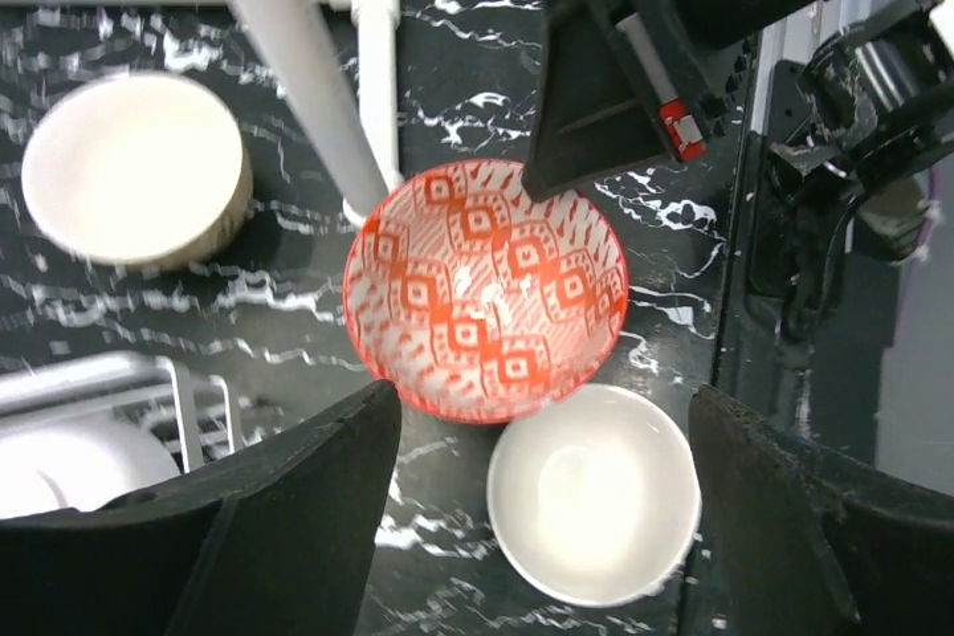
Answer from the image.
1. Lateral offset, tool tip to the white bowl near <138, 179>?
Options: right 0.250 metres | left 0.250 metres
left 0.250 metres
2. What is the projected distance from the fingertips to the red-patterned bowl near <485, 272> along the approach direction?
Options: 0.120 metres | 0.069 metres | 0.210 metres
0.120 metres
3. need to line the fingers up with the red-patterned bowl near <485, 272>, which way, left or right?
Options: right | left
left
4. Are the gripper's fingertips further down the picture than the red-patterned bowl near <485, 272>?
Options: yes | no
yes
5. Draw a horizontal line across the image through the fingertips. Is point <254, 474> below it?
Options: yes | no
yes
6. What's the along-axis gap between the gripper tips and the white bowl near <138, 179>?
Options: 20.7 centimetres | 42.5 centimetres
20.7 centimetres
